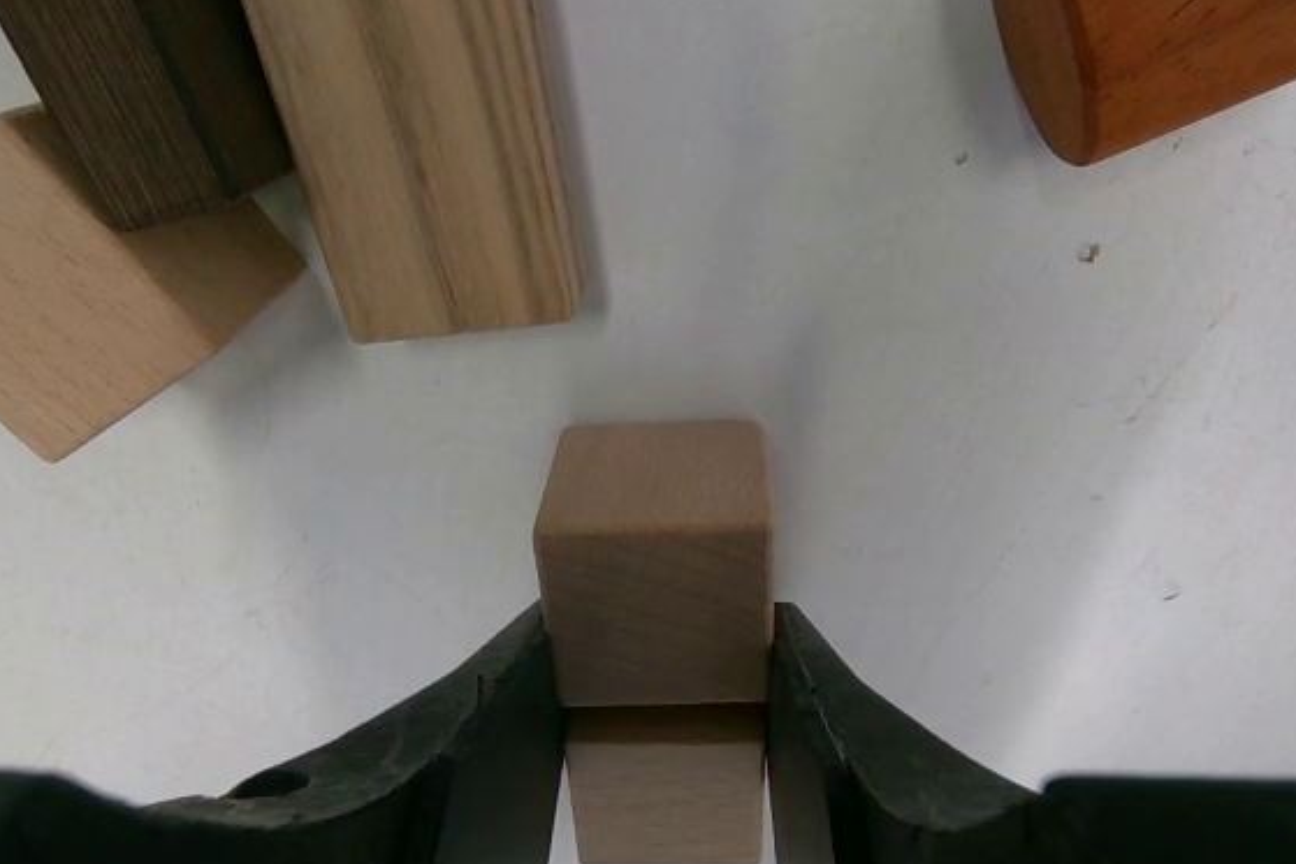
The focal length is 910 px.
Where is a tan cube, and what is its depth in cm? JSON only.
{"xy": [652, 531], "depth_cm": 11.2}
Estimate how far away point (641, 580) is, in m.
0.116
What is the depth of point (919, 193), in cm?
12.0
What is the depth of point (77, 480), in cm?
14.5
